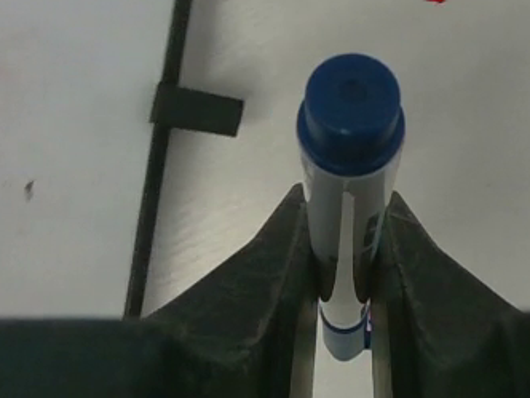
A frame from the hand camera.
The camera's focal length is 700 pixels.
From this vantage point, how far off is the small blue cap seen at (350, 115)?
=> Roughly 8.3 cm from the viewpoint.
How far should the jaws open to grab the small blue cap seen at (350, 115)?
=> Something like 1.2 cm.
